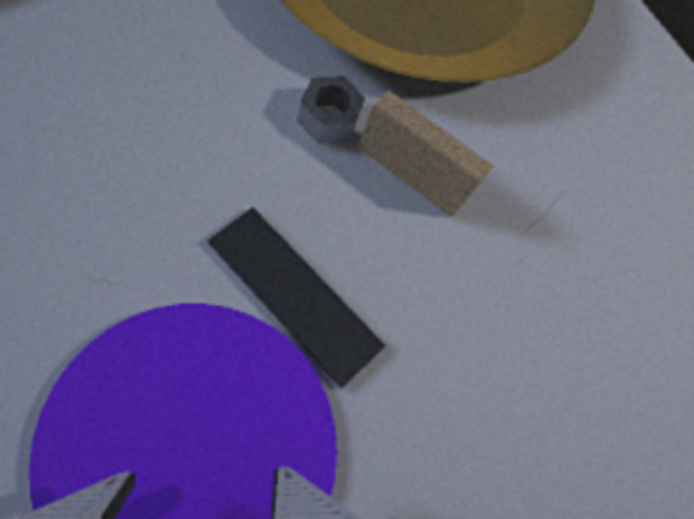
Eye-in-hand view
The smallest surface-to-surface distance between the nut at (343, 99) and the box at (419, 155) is 0.5 centimeters.
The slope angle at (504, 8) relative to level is 0 deg.
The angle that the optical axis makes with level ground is 64 deg.
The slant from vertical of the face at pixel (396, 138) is 1 deg.
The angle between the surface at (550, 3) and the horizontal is 28 deg.
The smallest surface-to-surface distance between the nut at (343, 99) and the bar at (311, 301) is 4.5 centimeters.
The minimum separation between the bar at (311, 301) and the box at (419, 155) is 5.7 centimeters.
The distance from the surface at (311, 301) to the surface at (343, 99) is 9.7 centimeters.
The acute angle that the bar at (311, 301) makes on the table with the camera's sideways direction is 45 deg.
